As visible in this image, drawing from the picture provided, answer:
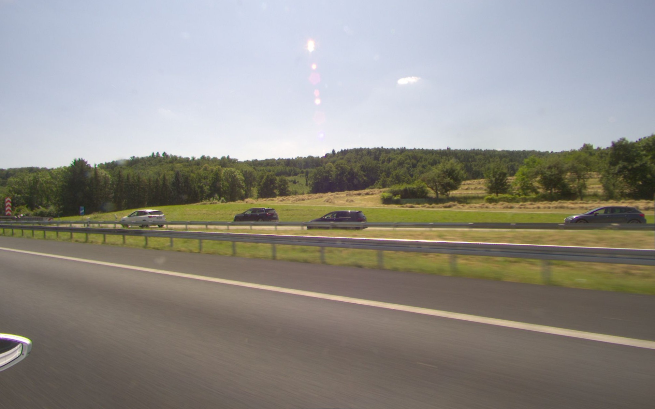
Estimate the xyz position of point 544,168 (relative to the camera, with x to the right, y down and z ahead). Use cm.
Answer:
(3674, -687, 5686)

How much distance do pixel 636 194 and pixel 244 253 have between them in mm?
65372

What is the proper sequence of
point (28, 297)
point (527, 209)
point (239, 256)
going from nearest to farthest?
1. point (28, 297)
2. point (239, 256)
3. point (527, 209)

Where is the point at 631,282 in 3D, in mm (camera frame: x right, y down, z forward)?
(6437, 1467, 7087)

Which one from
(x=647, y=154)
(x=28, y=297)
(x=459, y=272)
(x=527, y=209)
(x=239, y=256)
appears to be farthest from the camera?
(x=647, y=154)

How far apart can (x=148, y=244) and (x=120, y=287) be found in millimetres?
9919

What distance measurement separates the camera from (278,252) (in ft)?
42.1

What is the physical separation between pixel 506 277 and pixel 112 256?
40.4 feet

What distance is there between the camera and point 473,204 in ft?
164

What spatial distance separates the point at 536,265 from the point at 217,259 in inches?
383

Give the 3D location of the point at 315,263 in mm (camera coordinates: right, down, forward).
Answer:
(-388, 1573, 10360)

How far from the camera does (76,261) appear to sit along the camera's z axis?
1049 cm

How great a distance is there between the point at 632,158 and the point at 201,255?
68484 millimetres

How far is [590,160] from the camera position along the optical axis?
177 ft

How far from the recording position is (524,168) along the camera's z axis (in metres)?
58.7

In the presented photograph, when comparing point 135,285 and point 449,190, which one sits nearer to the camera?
point 135,285

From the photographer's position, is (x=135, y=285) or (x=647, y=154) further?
(x=647, y=154)

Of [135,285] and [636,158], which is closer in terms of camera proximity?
[135,285]

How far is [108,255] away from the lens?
474 inches

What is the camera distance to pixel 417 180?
2187 inches

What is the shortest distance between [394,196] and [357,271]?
167 ft

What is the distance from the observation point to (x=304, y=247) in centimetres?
1329

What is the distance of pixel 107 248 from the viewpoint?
570 inches
